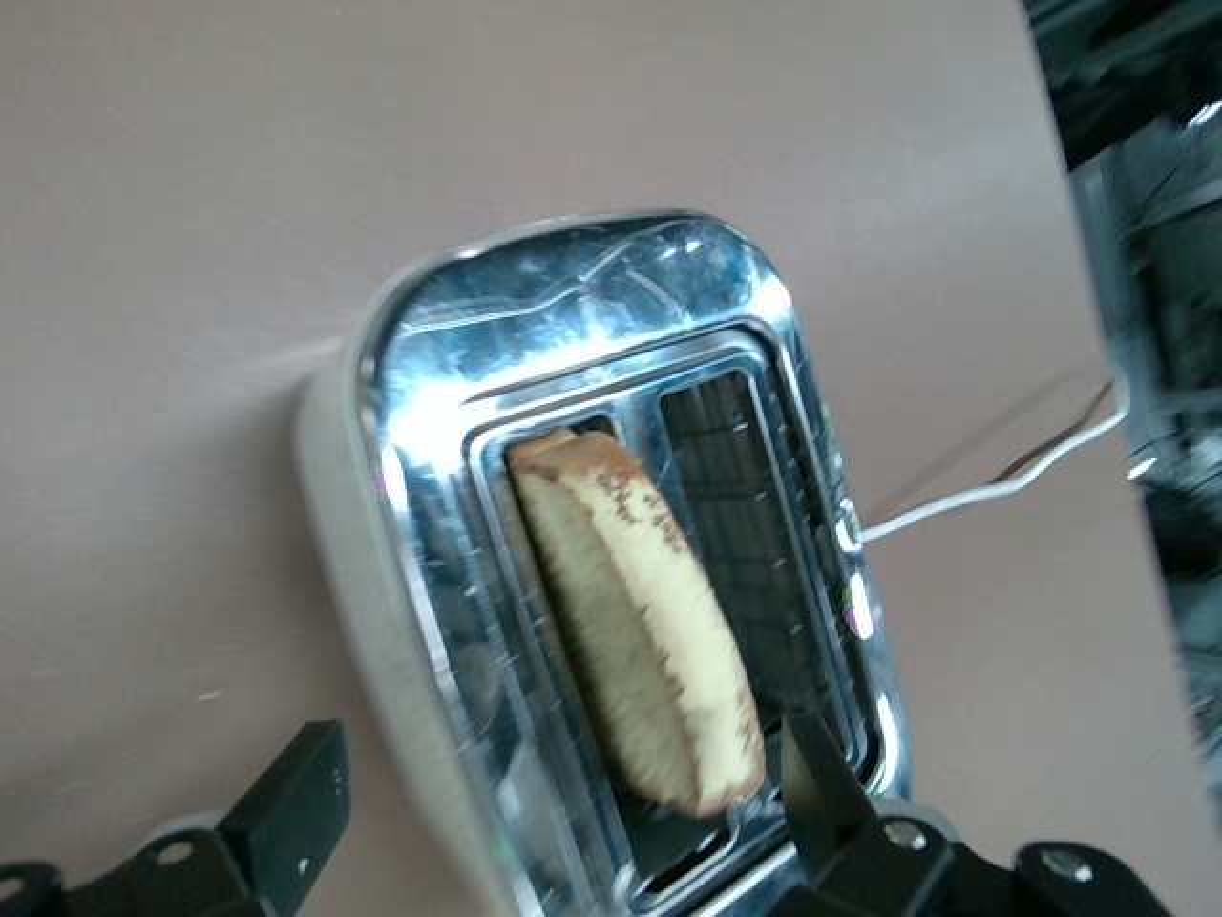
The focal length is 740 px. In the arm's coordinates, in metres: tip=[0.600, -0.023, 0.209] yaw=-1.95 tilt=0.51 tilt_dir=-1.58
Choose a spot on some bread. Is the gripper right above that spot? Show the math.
Bread: at (638, 623)
Spot straight below the gripper: (510, 694)
Gap right in the picture ≈ 0.017 m
Gap up in the picture ≈ 0.023 m
Picture right, in the arm's axes = (cos(yaw), sin(yaw)) = (cos(-1.95), sin(-1.95)) = (-0.370, -0.929)
Picture up, in the arm's axes = (-sin(yaw), cos(yaw)) = (0.929, -0.370)
Move = gap right * picture right + gap up * picture up = 0.017 * (-0.370, -0.929) + 0.023 * (0.929, -0.370) = (0.015, -0.024) m
Goal = tip + move = (0.600, -0.023) + (0.015, -0.024) = (0.615, -0.047) m
Length of the move = sqrt(0.015^2 + (-0.024)^2) = 0.028 m
Lined up (within 0.02 m)? 0.028 >= 0.02, so no
